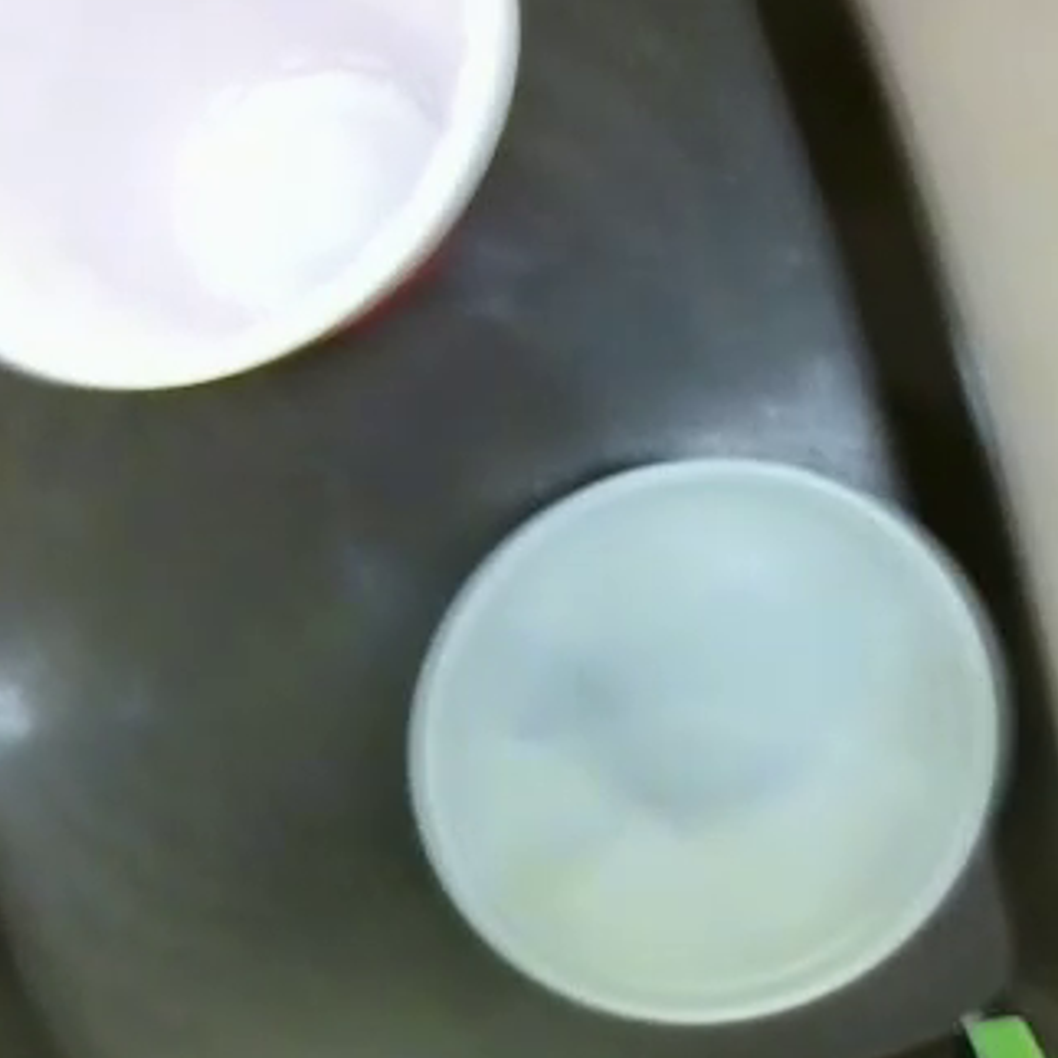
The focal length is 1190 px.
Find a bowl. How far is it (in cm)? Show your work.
Location: (712, 715)
Opposite edges: (707, 463), (707, 1023)
Size in pixels = 1023 - 463 = 560 px
Actual size ≈ 13.4 cm
Distance = focal length * actual size / size in pixels = 1190 * 13.4 / 560 = 28.5 cm
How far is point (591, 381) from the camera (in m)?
0.268
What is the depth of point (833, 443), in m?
0.273
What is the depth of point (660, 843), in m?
0.276
